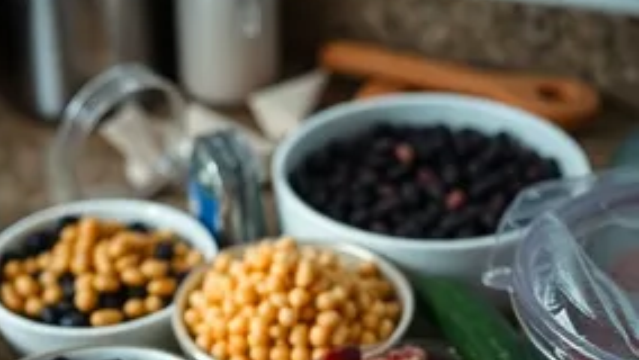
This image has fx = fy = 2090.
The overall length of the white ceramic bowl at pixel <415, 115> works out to 0.19 metres.
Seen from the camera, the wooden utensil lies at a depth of 1.33 metres.
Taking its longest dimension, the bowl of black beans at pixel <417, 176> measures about 0.18 metres.
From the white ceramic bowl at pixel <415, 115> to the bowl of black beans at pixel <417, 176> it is 0.07 metres.
